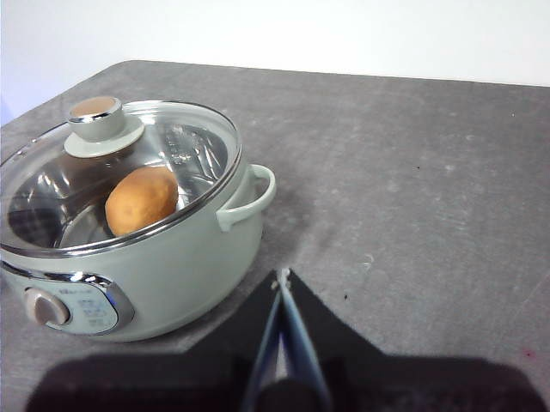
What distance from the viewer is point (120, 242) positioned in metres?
0.28

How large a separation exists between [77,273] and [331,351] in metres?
0.27

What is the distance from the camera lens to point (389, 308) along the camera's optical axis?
0.37 meters

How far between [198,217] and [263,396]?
0.753 ft

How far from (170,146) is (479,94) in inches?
20.62

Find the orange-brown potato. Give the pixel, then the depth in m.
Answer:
[142,200], 0.381 m

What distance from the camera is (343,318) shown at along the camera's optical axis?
0.37m

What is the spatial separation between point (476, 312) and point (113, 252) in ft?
1.04

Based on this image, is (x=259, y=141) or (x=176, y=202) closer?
(x=176, y=202)

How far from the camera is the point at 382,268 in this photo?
408mm

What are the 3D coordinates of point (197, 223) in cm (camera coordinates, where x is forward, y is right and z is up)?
(31.0, -6.8, -1.5)

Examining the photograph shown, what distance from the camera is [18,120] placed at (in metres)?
0.80

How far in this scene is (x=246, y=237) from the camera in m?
0.37

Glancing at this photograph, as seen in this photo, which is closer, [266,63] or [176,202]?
[176,202]

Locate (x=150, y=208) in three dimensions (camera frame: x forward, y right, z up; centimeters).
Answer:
(38.3, -12.9, -0.3)

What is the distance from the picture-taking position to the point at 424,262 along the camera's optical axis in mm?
407

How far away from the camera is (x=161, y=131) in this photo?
0.44 m

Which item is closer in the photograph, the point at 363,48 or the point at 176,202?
the point at 176,202
